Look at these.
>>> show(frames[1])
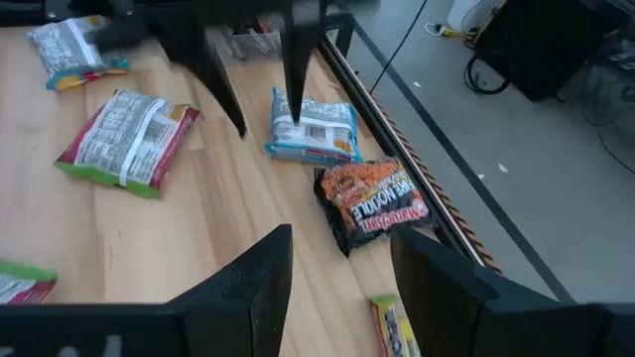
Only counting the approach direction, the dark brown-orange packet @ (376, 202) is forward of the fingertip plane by 10.5 in.
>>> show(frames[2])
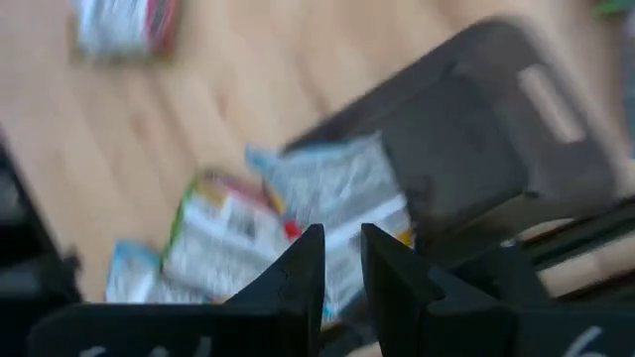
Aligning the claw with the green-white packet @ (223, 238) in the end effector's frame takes 3.5 in to the left and 3.4 in down.
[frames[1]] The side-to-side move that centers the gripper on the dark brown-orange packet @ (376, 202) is 2.5 in to the right.
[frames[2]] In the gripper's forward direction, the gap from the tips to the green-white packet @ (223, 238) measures 5.6 in.
